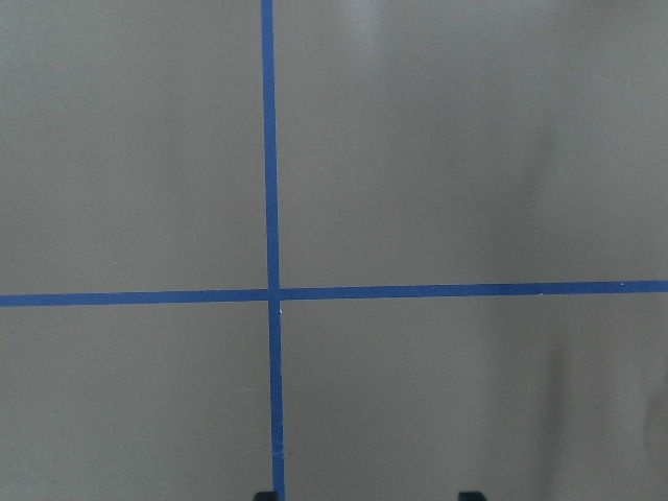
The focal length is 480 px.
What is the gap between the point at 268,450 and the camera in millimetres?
420

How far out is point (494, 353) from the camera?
417 millimetres

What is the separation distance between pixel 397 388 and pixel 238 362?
0.139 meters

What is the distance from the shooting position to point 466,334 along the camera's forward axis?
417mm

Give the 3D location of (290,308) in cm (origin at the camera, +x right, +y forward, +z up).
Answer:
(-3.8, 42.0, -4.9)

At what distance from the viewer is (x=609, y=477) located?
414 millimetres

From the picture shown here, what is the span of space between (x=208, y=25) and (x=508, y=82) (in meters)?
0.265

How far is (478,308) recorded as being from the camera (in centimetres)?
41.7

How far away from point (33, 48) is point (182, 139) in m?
0.155

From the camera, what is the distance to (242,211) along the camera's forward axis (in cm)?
42.0

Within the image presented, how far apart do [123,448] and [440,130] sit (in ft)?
1.280

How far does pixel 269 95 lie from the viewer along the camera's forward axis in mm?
420

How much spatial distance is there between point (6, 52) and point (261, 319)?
32.6 cm

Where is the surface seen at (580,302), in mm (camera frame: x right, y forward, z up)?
(211, 415, -43)

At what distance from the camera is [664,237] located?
0.413m

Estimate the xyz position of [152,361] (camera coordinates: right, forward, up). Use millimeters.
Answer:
(-158, 422, -95)

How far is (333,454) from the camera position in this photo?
0.419 m

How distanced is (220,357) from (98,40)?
0.297 meters
